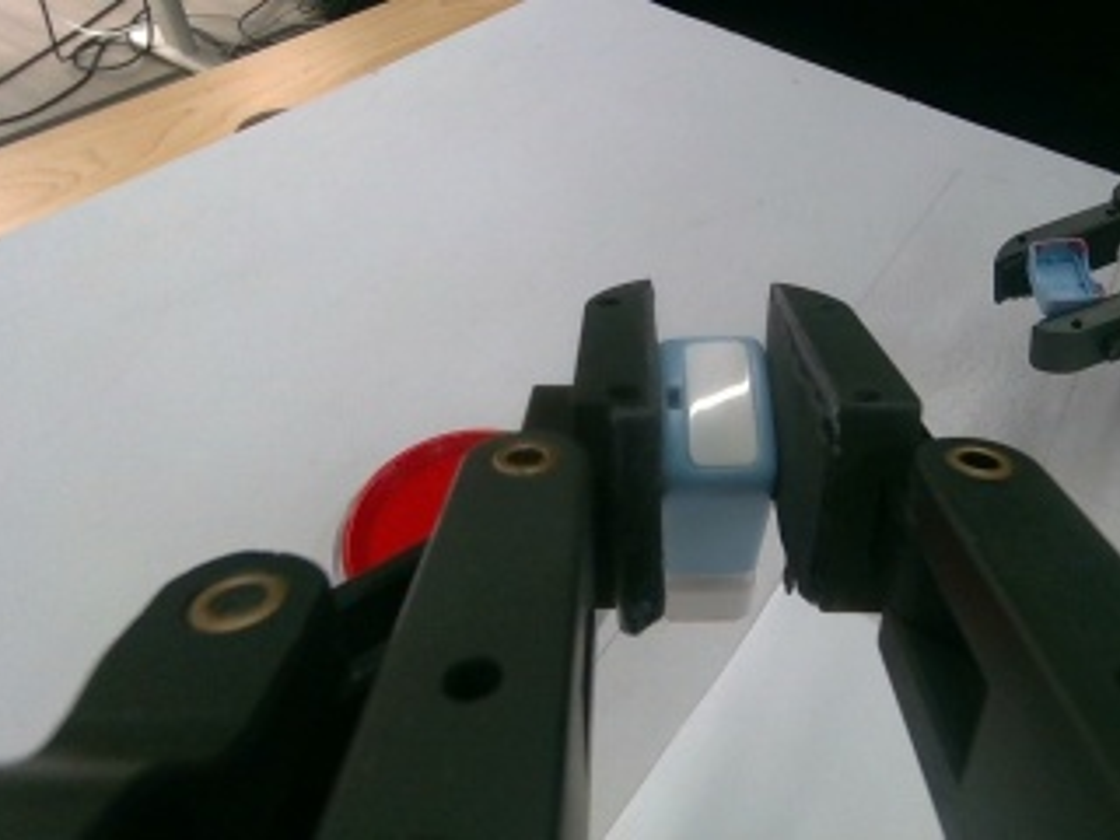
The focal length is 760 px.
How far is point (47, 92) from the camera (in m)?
1.342
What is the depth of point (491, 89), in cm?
41.3
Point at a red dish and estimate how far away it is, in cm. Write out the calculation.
Pixel: (404, 502)
Edges: (343, 564), (479, 428)
Size in the image = sqrt((479 - 343)^2 + (564 - 428)^2) = 192 px
Real size: about 5.9 cm
Depth = focal length * real size / size in the image = 760 * 5.9 / 192 = 23.4 cm
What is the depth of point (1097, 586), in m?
0.061
